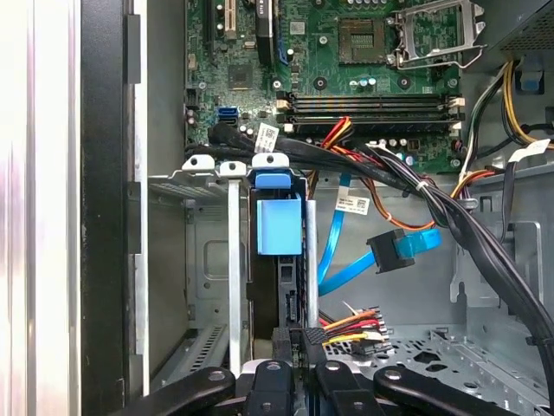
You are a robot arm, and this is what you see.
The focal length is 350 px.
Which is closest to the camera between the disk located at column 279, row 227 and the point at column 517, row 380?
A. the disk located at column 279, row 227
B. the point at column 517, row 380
A.
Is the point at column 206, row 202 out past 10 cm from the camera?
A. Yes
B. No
A.
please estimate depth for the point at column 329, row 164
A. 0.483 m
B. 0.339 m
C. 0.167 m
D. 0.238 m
D.
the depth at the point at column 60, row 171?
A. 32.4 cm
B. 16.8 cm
A.
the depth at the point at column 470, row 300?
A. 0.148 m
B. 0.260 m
B.
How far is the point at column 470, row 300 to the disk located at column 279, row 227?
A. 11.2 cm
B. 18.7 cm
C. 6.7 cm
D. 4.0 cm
B.
